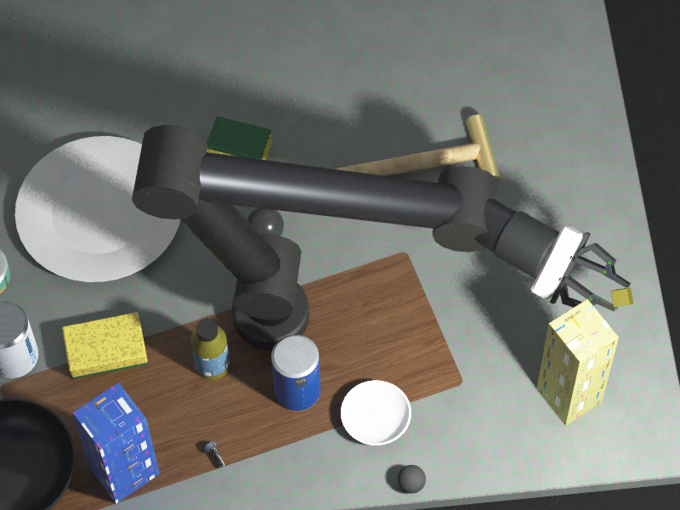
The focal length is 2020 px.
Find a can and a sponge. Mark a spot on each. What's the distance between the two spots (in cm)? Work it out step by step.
Can: pixel (296, 372), depth ≈ 278.0 cm
Sponge: pixel (239, 139), depth ≈ 305.6 cm
Offset across the image ≈ 34.9 cm
Depth offset = 305.6 − 278.0 = 27.6 cm
Straight-line distance = √(offset across the image² + depth offset²) = √(34.9² + 27.6²) = 44.5 cm
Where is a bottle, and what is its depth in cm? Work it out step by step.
Position in the image: (210, 350)
Opposite edges: (192, 352), (227, 346)
Size in the image = √((227 − 192)² + (352 − 346)²) = 36 px
True size ≈ 5.0 cm
Distance = focal length × true size ÷ size in the image = 2020 × 5.0 ÷ 36 = 280.6 cm
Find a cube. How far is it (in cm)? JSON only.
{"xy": [621, 297], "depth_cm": 276.5}
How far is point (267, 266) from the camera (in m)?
2.781
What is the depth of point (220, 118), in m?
3.074
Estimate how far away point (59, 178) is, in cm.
306.1
